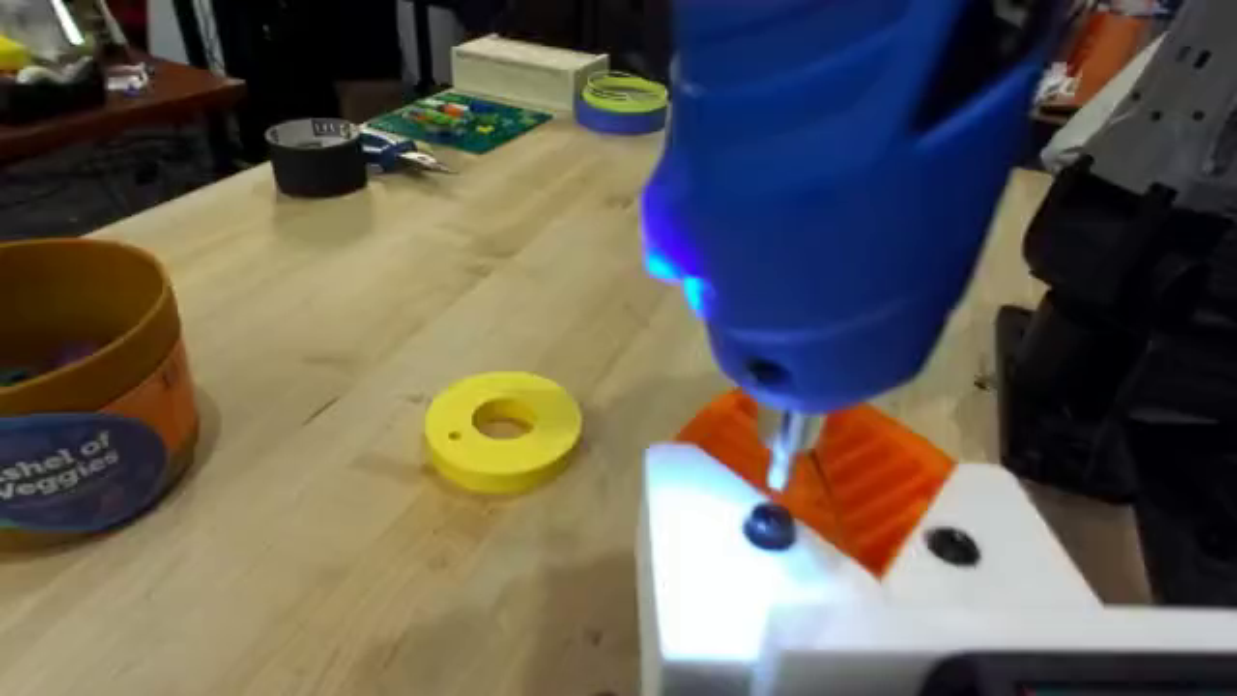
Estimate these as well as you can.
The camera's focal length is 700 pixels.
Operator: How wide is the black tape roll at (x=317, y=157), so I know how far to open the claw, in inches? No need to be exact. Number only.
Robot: 3
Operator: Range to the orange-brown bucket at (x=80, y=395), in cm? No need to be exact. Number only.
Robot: 29
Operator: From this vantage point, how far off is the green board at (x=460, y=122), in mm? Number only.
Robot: 851
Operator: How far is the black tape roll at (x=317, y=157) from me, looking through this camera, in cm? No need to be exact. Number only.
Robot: 65
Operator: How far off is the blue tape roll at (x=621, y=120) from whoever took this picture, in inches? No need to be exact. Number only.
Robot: 34
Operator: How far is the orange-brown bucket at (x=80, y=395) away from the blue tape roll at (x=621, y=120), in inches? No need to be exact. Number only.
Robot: 27
